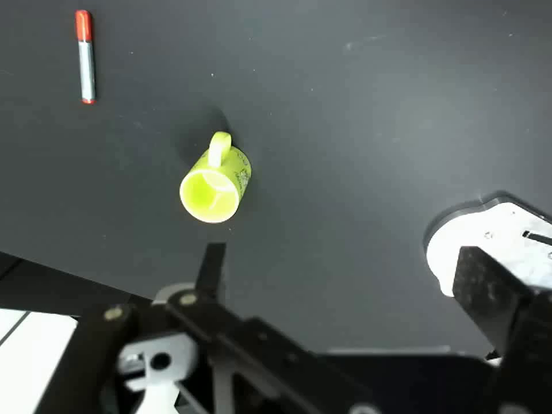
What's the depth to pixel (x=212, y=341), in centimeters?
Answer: 9.3
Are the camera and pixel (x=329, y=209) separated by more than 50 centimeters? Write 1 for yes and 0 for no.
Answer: 1
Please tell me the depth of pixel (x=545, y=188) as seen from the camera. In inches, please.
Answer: 24.7
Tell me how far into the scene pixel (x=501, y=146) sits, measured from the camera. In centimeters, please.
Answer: 60.4
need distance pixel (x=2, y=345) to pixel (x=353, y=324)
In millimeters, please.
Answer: 1133
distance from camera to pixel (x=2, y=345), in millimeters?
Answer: 1296
